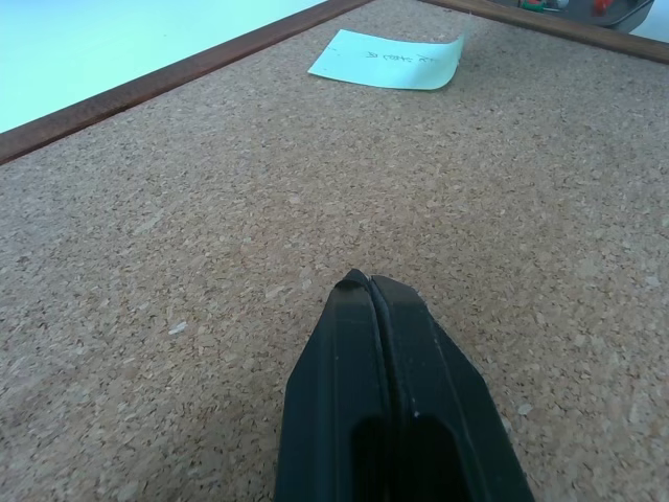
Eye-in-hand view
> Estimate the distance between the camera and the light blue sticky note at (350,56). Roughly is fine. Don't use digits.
One hundred ninety-nine millimetres
